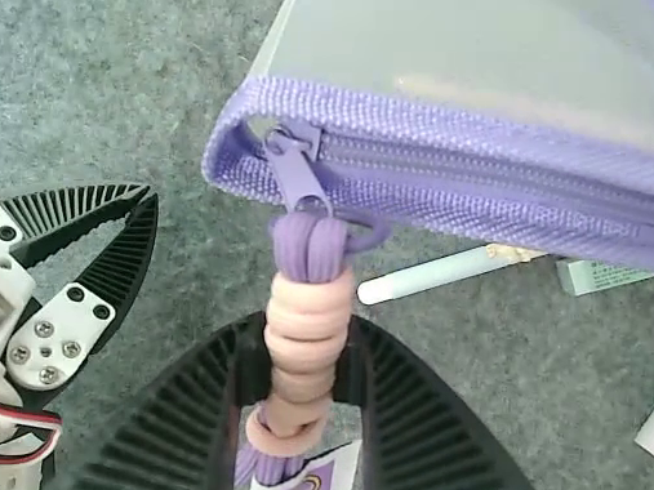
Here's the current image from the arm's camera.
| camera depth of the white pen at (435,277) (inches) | 11.0 |
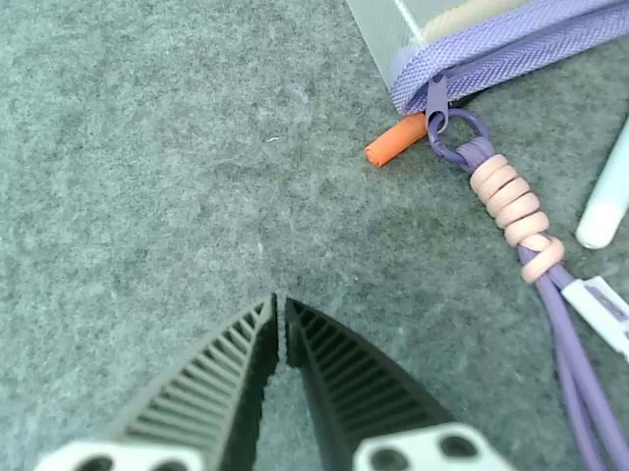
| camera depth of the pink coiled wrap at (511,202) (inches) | 6.2 |
